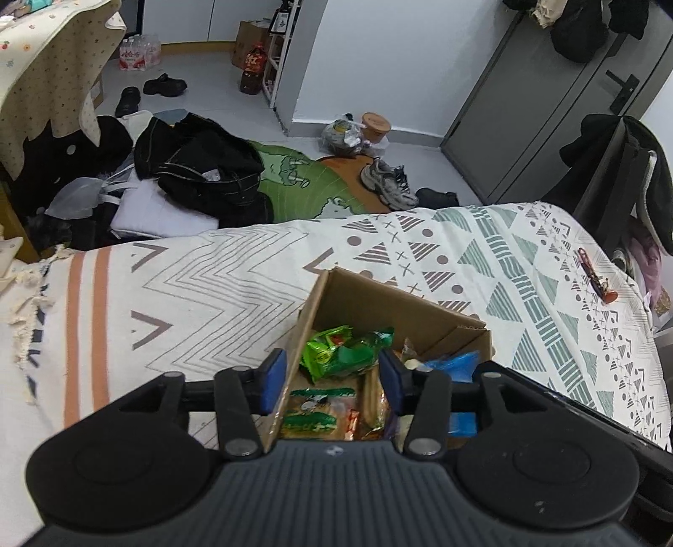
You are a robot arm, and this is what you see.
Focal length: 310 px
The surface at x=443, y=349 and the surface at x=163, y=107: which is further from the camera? The surface at x=163, y=107
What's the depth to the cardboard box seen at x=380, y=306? 25 cm
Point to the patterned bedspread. x=219, y=269
